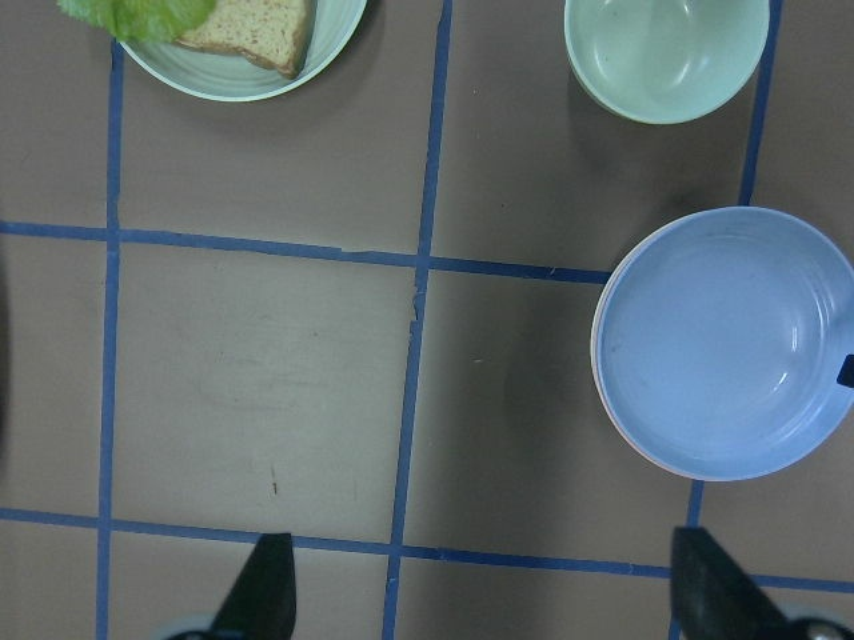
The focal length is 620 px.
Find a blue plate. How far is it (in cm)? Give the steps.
Pixel: (722, 340)
Edges: (722, 210), (722, 479)
Size in pixels = 479 - 210 = 269 px
True size ≈ 20.3 cm
Depth = focal length · true size / size in pixels = 620 · 20.3 / 269 = 46.8 cm
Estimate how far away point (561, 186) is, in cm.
47.9
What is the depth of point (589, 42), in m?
0.455
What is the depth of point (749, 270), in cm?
47.7
